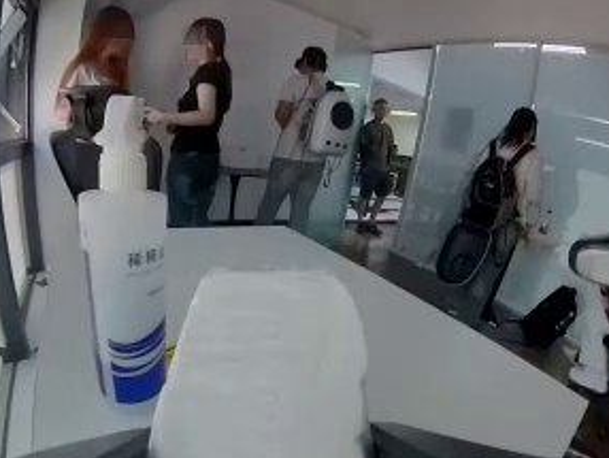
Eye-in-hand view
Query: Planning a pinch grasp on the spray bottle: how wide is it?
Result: 5.2cm.
